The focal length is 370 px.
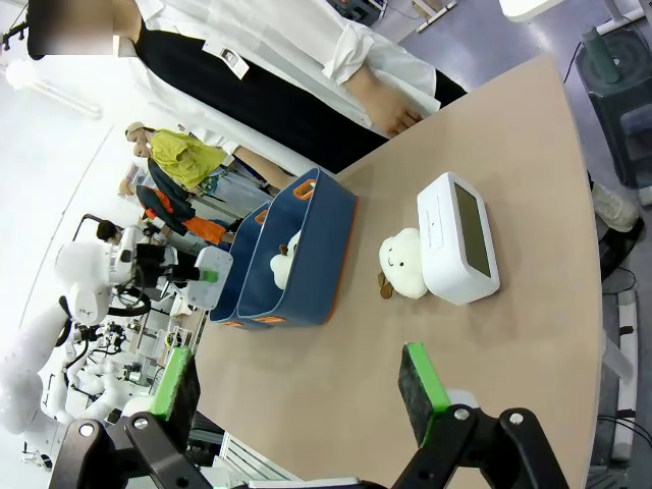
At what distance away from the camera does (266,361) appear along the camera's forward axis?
0.723 metres

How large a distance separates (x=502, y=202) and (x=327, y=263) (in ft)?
0.987

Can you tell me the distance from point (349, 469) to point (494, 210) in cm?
36.6

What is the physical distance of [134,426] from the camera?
0.083m

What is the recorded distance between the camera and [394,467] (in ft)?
1.187

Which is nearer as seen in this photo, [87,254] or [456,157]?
[456,157]

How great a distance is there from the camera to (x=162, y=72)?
24.63 inches

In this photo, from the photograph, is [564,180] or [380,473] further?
[380,473]

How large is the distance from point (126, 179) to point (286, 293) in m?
4.731

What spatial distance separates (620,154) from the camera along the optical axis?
787 mm

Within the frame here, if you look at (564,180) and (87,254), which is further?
(87,254)

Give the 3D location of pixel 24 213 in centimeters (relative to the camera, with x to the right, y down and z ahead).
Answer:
(-373.0, -47.6, 343.9)

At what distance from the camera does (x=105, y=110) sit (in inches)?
160.77

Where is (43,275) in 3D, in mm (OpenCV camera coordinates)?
(-3379, 282, 3464)

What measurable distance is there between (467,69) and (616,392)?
1879 mm

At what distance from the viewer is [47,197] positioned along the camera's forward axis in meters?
3.666

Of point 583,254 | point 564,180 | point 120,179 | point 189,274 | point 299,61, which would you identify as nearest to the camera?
point 583,254

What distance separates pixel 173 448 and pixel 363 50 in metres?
0.651

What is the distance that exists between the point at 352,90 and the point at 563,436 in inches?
24.33

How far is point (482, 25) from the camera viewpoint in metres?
1.915

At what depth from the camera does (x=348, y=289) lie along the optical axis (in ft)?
1.905

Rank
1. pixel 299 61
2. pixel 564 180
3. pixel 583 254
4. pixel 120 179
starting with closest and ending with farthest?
pixel 583 254 → pixel 564 180 → pixel 299 61 → pixel 120 179

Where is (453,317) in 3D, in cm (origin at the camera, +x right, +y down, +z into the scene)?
(14.1, 7.3, 38.8)
